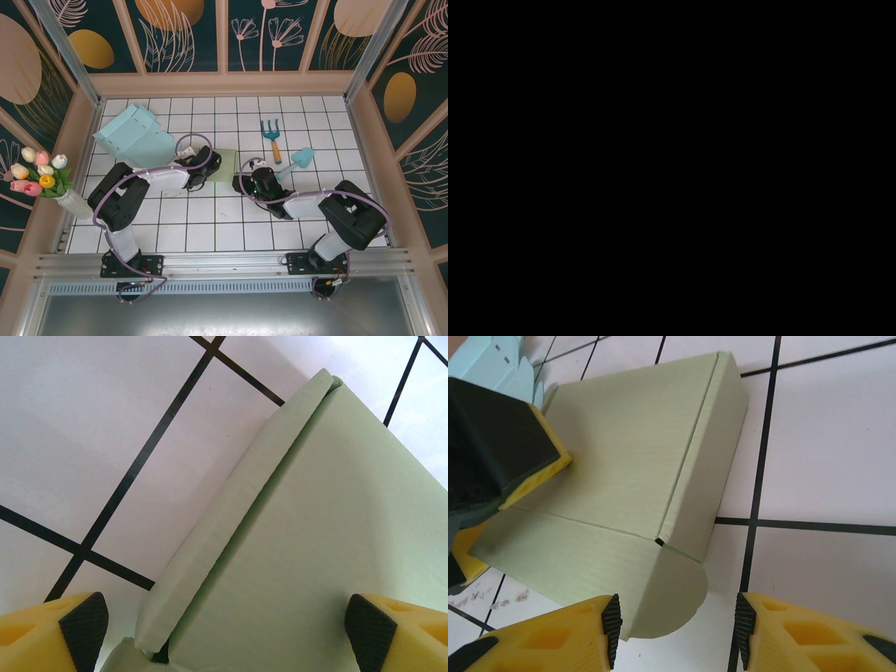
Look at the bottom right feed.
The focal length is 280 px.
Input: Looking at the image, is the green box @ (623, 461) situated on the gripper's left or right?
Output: Pretty sure it's left.
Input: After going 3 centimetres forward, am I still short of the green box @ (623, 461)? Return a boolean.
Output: true
